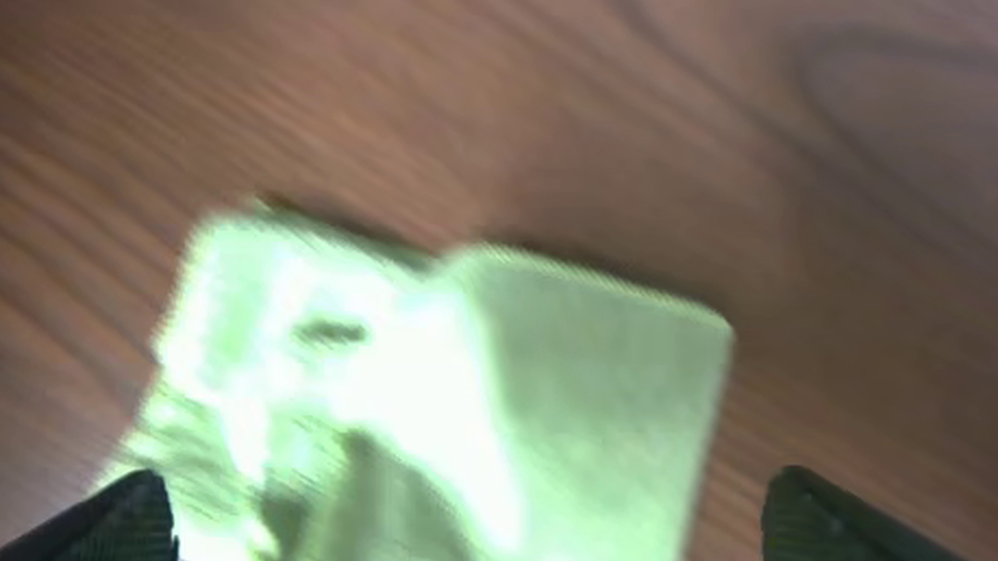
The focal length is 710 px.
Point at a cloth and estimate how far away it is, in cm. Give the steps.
Location: (422, 431)
Opposite edges: (155, 384), (687, 518)
Apparent size = √((687 - 155)² + (518 - 384)²) = 549 px
Physical size ≈ 17.6 cm
Depth = focal length × physical size / apparent size = 710 × 17.6 / 549 = 22.8 cm
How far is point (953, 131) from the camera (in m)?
0.271
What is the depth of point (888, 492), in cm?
24.2
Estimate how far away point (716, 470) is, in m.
0.240
